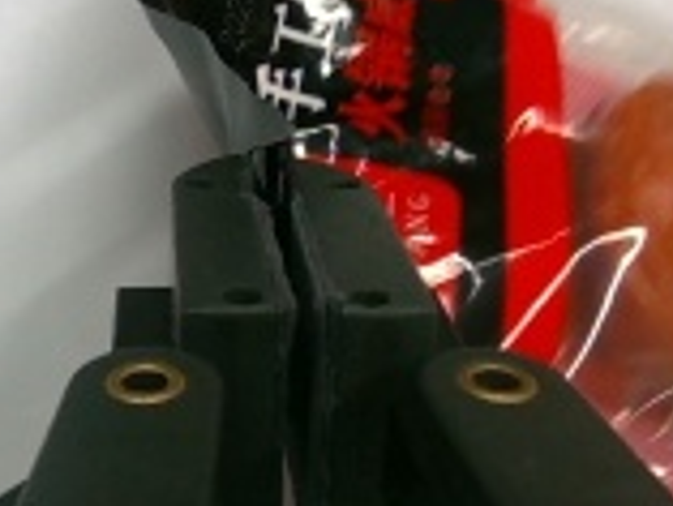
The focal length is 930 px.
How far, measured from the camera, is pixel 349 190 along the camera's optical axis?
0.107 m

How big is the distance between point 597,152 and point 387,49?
3.5 centimetres

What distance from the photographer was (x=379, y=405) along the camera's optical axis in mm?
84

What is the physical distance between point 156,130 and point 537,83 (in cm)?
5.9

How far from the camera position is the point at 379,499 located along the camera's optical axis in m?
0.086

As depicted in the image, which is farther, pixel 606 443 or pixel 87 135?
pixel 87 135

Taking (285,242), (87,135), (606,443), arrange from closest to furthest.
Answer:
1. (606,443)
2. (285,242)
3. (87,135)

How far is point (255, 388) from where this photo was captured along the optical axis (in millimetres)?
84

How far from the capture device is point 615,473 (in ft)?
0.224

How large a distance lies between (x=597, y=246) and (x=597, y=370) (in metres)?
0.017

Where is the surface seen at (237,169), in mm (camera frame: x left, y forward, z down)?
(13, 120, -11)

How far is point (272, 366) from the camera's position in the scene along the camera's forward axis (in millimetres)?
85

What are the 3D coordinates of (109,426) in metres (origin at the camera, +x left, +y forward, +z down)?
(0.018, 0.070, 0.013)

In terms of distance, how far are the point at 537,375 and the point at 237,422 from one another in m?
0.026

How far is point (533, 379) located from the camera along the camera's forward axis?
80 mm

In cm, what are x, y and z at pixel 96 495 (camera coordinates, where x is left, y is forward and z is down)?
(1.7, 6.3, 1.7)

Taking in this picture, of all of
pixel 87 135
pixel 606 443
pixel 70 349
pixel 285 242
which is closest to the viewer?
pixel 606 443

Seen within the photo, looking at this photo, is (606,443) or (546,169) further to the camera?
(546,169)

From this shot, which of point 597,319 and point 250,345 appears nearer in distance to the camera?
point 250,345

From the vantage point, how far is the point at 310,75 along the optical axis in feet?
0.399

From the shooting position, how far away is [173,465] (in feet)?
0.218
